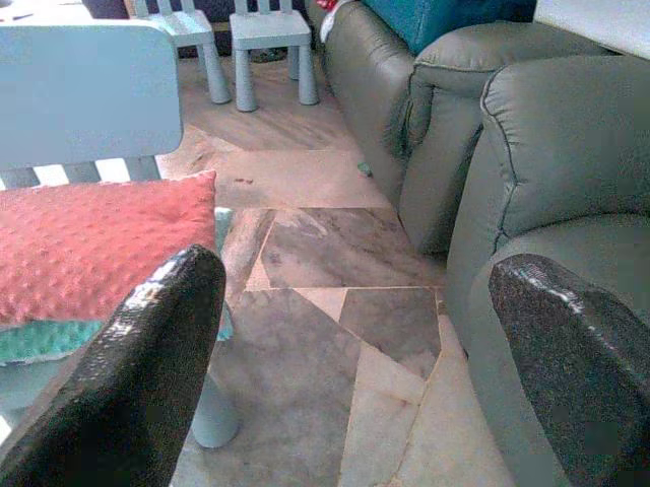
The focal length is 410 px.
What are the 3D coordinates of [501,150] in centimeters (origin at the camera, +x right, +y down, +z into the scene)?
(24.8, -12.0, 58.3)

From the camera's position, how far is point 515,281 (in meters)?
0.091

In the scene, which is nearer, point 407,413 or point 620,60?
point 620,60

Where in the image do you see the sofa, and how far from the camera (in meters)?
(547,163), 0.532 meters

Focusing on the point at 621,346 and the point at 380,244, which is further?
the point at 380,244

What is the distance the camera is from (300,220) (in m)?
1.224

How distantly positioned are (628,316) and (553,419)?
0.026m

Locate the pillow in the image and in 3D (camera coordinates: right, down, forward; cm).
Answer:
(91,250), at (-28.8, 1.8, 50.8)

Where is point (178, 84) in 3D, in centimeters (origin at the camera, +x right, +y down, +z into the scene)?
(-21.3, -21.8, 59.7)

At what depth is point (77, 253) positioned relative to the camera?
503 mm

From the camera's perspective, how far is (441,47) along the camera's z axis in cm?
77.7

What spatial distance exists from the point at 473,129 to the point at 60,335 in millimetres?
723

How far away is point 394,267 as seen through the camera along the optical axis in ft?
3.583

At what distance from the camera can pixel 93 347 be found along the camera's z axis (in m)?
0.061

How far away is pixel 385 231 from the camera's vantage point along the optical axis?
1.187 m

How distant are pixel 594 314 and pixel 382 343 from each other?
90.0cm

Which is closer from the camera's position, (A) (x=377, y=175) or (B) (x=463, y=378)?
(B) (x=463, y=378)

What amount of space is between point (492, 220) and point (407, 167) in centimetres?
42.1

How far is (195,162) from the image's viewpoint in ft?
4.690
